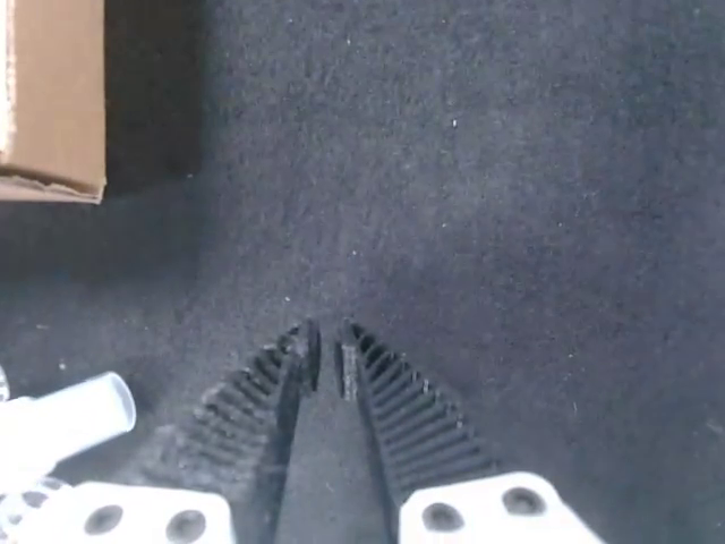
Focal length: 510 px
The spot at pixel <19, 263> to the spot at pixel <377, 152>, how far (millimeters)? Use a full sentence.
The straight-line distance between the spot at pixel <19, 263> and the spot at pixel <377, 152> is 111 mm.
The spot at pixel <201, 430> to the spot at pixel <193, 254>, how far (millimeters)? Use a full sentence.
The straight-line distance between the spot at pixel <201, 430> and the spot at pixel <193, 254> is 74 mm.
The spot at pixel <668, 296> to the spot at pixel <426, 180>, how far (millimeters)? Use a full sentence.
The straight-line distance between the spot at pixel <668, 296> and the spot at pixel <426, 180> is 86 mm.
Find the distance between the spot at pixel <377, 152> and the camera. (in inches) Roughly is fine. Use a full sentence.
The z-distance from the camera to the spot at pixel <377, 152> is 6 in.
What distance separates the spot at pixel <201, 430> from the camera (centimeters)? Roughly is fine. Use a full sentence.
The spot at pixel <201, 430> is at a depth of 9 cm.
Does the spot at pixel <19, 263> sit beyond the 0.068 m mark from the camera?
Yes.
